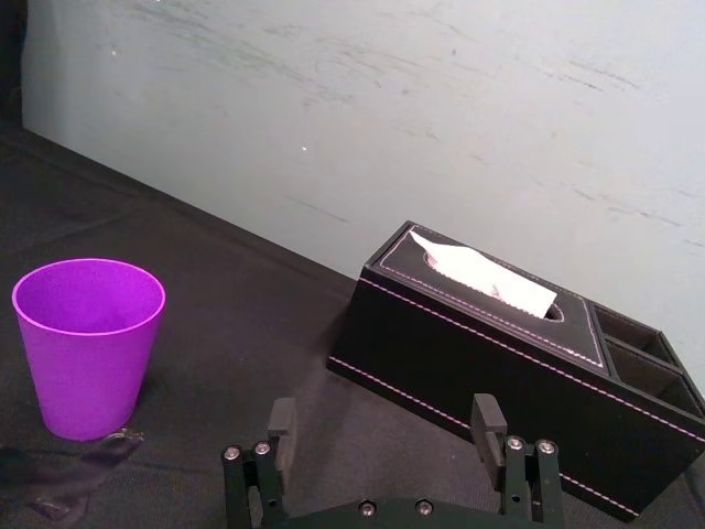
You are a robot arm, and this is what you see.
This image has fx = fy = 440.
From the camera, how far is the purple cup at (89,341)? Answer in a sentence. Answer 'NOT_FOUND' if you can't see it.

Measured from the camera, the purple cup at (89,341) is 0.186 m away.

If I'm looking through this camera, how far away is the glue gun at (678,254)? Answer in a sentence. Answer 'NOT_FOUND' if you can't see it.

NOT_FOUND

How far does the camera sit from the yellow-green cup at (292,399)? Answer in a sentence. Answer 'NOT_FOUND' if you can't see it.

NOT_FOUND

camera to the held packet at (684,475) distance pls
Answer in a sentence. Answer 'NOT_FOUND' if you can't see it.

NOT_FOUND

